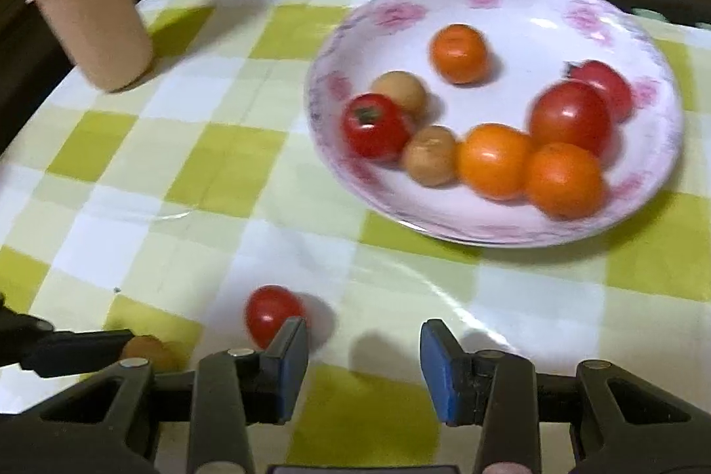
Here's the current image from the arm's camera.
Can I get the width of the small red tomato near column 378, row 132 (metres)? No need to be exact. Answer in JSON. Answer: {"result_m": 0.03}
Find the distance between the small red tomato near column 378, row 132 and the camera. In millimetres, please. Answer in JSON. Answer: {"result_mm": 205}
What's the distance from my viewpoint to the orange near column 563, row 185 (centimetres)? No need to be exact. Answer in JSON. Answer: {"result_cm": 17}
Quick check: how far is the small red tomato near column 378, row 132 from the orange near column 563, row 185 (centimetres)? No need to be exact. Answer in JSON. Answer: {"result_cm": 8}
